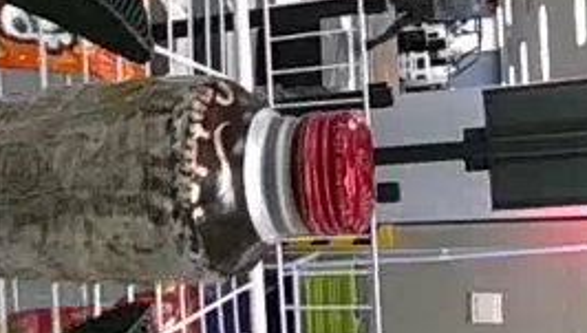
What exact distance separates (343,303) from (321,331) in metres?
0.14

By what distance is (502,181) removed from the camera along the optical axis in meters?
1.21

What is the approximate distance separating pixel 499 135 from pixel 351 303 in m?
0.88

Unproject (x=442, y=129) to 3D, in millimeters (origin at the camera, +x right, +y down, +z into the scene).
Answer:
(633, -159, 1977)

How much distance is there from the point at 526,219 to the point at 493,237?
0.480 ft

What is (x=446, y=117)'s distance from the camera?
6.471 feet

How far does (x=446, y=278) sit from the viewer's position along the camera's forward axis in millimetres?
1876

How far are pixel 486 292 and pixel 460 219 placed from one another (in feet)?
1.01

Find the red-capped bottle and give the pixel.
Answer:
(95,179)

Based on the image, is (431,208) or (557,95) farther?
(431,208)

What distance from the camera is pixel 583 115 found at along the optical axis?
1139 millimetres

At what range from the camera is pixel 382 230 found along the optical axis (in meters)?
1.95

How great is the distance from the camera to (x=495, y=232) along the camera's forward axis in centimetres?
183.0

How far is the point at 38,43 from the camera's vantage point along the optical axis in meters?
0.39

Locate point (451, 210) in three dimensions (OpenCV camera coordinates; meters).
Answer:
(0.644, 0.180, 1.887)

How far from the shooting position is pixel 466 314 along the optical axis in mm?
1842
